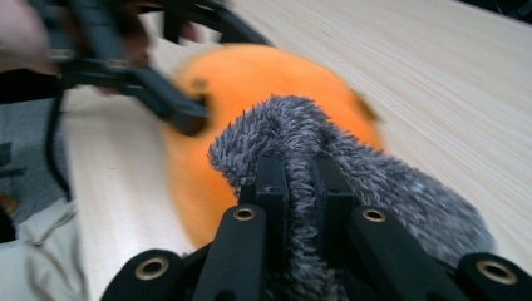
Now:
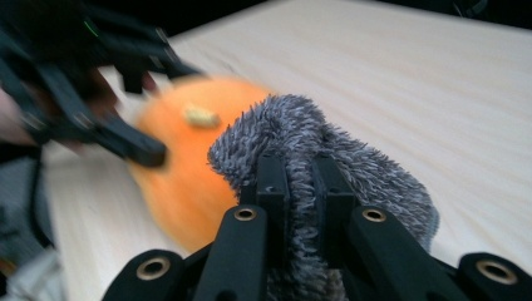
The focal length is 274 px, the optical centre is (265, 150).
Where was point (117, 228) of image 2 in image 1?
[137, 192]
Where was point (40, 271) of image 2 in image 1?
[51, 221]
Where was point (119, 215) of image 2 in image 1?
[141, 177]
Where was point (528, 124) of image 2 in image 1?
out of view
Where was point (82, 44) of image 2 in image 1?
out of view
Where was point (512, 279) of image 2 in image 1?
on the gripper
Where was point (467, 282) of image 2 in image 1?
on the gripper
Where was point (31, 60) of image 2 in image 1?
out of view
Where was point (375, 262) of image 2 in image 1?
on the gripper
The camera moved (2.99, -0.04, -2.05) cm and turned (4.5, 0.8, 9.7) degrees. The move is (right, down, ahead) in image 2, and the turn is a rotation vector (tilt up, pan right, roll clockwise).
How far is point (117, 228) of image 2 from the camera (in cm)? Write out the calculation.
In image 1: (137, 192)
Lens distortion: small
Corrected for the turn = (137, 192) rotated by (-4.5, -0.8, -9.7) degrees = (141, 237)
Shift in x = 141 - 117 = 24 px
Pixels from centre = 141 - 265 = -124 px
Depth = (focal length * move right - pixels from centre * move ahead) / shift = (274 * 2.99 - (-124) * (-2.05)) / 24 = (819.26 - 254.2) / 24 = 565.06 / 24 = 23.5 cm
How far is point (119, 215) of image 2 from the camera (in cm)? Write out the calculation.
In image 1: (141, 177)
Lens distortion: small
Corrected for the turn = (141, 177) rotated by (-4.5, -0.8, -9.7) degrees = (143, 220)
Shift in x = 143 - 119 = 24 px
Pixels from centre = 143 - 265 = -122 px
Depth = (focal length * move right - pixels from centre * move ahead) / shift = (274 * 2.99 - (-122) * (-2.05)) / 24 = (819.26 - 250.1) / 24 = 569.16 / 24 = 23.7 cm
